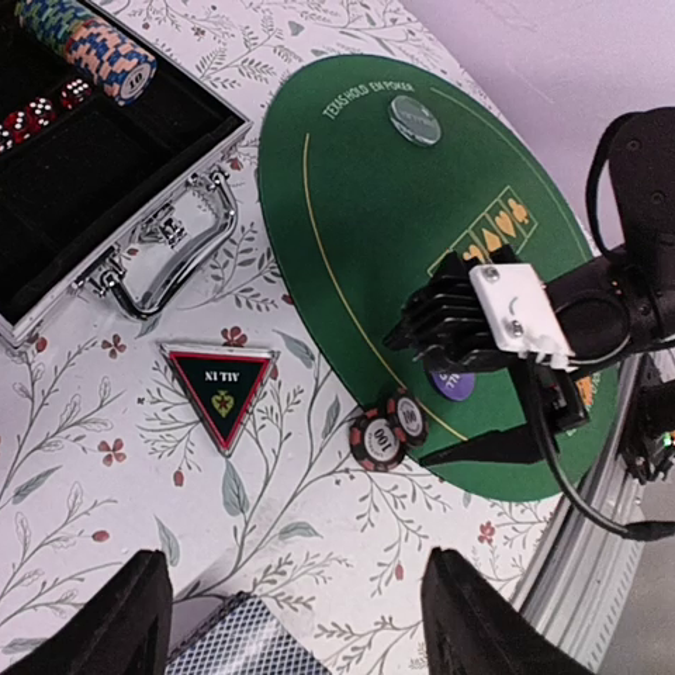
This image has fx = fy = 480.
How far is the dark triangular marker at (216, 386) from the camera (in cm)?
26.3
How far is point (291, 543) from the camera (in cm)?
24.3
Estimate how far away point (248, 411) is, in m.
0.26
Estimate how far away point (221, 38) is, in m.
0.36
